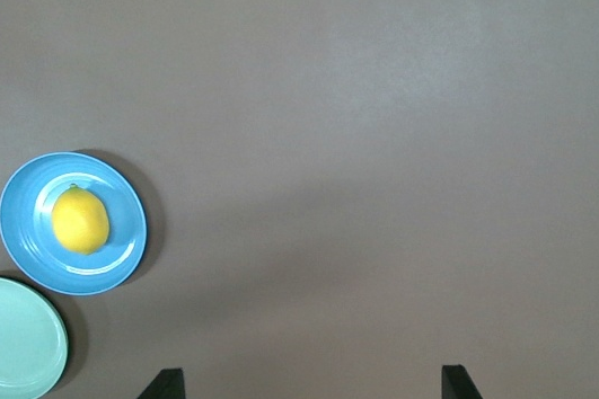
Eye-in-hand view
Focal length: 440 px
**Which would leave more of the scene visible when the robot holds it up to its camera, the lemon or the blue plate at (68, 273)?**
the lemon

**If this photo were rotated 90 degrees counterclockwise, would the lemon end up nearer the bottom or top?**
bottom

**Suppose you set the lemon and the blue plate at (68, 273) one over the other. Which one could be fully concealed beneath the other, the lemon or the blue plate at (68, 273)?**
the lemon

